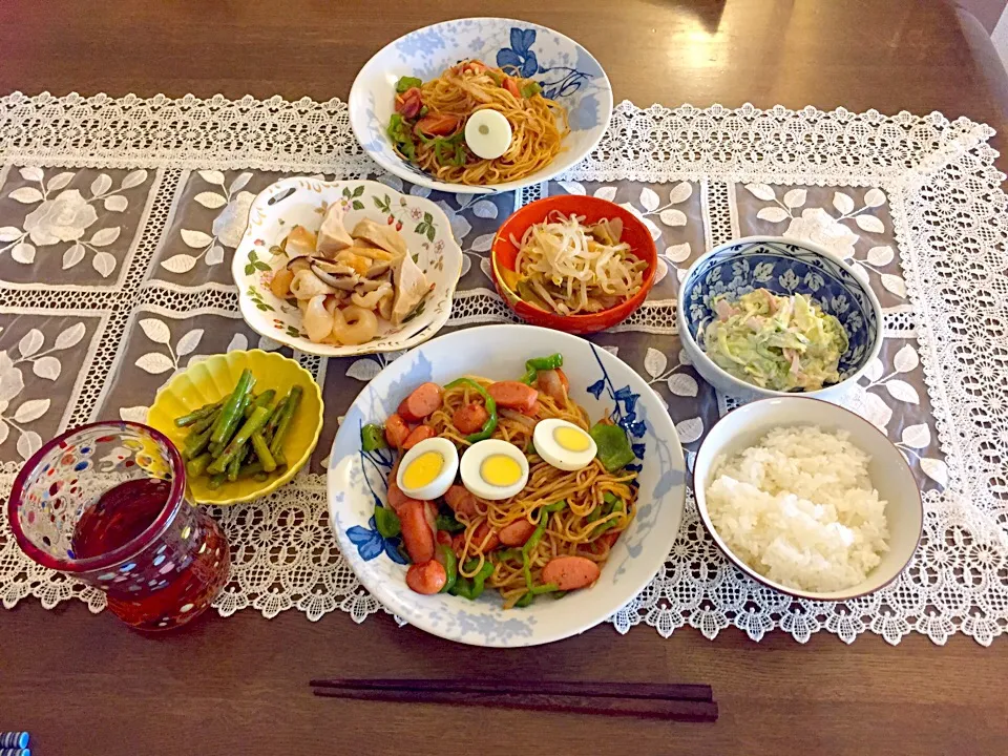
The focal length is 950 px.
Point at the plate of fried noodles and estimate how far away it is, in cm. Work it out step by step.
Location: (507, 485)
Opposite edges: (331, 495), (684, 476)
Size in the image = sqrt((684 - 331)^2 + (495 - 476)^2) = 354 px
Physical size: about 20.6 cm
Distance = focal length * physical size / size in the image = 950 * 20.6 / 354 = 55.3 cm
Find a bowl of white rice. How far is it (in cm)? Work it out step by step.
Location: (809, 498)
Opposite edges: (704, 441), (911, 554)
Size in the image = sqrt((911 - 704)^2 + (554 - 441)^2) = 236 px
Physical size: about 13.4 cm
Distance = focal length * physical size / size in the image = 950 * 13.4 / 236 = 53.9 cm
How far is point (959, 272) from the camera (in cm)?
69.0
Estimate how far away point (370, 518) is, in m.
0.540
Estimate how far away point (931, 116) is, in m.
0.790
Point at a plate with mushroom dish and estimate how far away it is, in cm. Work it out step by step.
Location: (344, 267)
Opposite edges: (235, 258), (458, 275)
Size in the image = sqrt((458 - 235)^2 + (275 - 258)^2) = 224 px
Physical size: about 15.4 cm
Distance = focal length * physical size / size in the image = 950 * 15.4 / 224 = 65.3 cm
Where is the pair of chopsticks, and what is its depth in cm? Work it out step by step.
Location: (534, 695)
Opposite edges: (311, 683), (714, 705)
Size in the image = sqrt((714 - 311)^2 + (705 - 683)^2) = 404 px
Physical size: about 21.7 cm
Distance = focal length * physical size / size in the image = 950 * 21.7 / 404 = 51.0 cm
